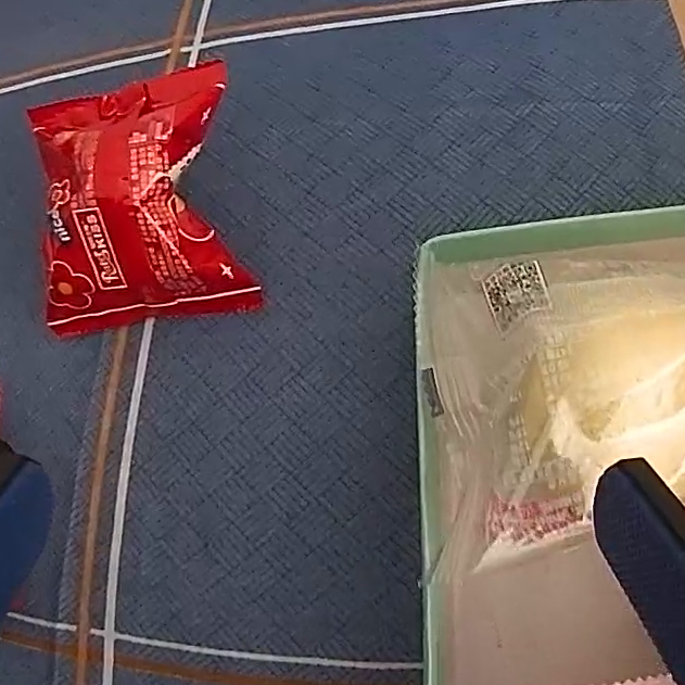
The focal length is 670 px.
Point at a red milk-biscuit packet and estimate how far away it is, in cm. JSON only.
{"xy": [127, 252], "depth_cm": 19.1}
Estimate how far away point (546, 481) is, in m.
0.123
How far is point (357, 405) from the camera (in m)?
0.187
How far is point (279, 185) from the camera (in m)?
0.225
